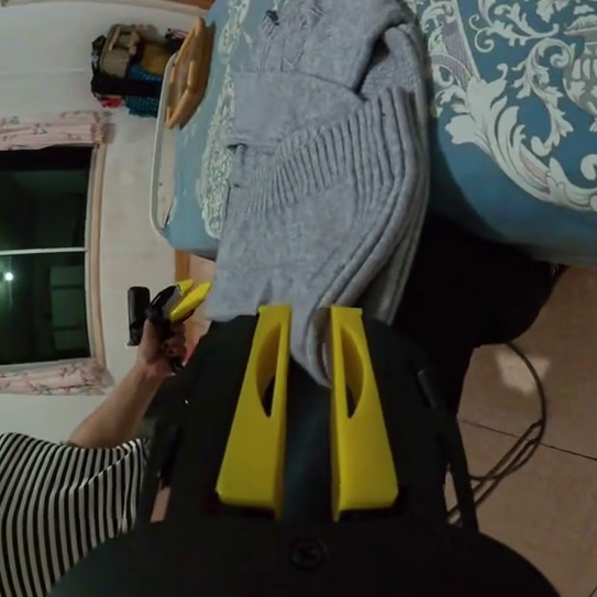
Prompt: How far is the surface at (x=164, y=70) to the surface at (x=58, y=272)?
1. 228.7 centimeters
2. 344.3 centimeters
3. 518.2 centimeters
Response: 1.

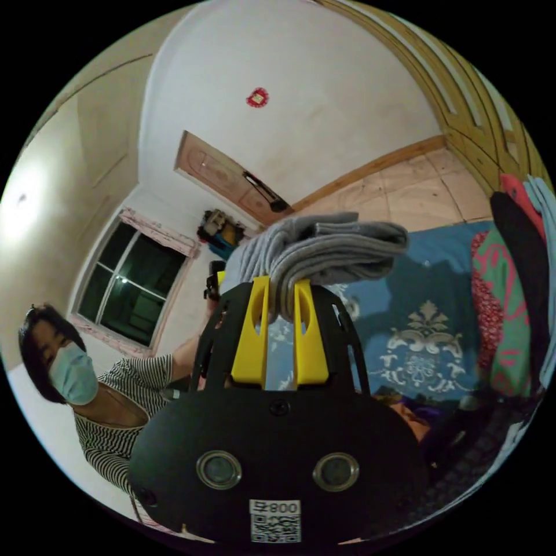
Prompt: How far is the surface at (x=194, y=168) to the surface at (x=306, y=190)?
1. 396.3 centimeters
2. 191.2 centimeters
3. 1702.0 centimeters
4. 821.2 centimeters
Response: 2.

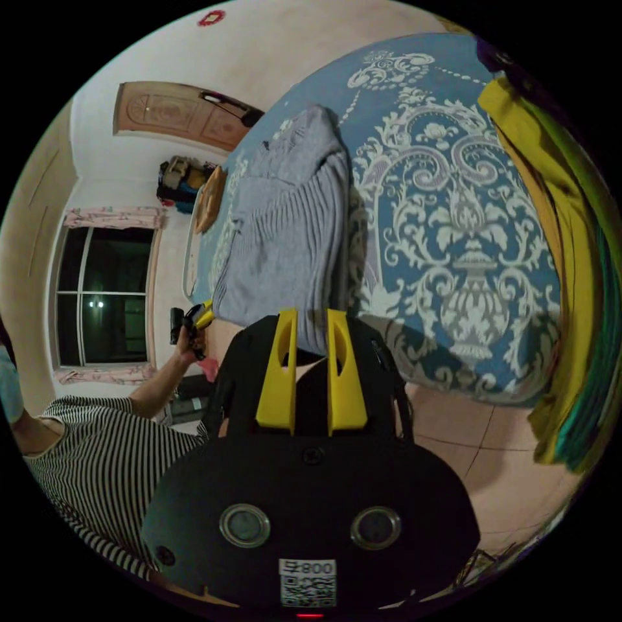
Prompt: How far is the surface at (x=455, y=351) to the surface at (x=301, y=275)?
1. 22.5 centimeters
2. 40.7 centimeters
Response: 1.

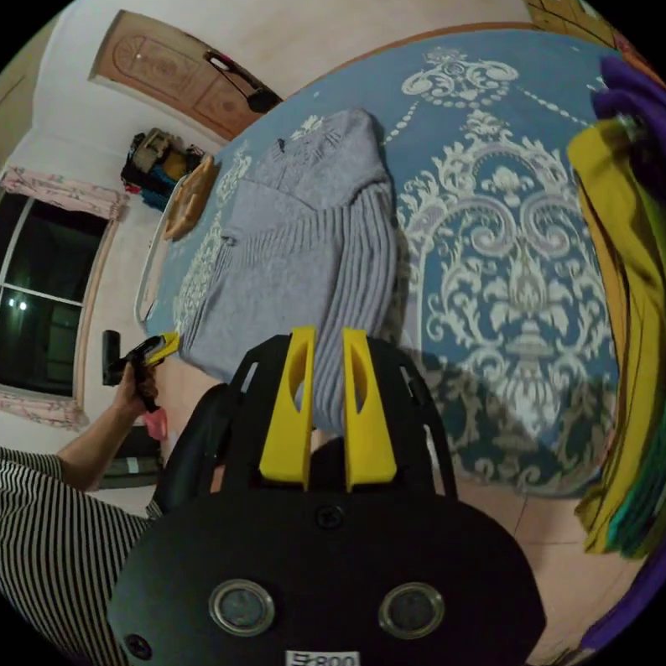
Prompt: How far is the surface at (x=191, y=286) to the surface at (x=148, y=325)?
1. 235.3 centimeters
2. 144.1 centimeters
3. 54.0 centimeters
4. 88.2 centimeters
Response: 3.

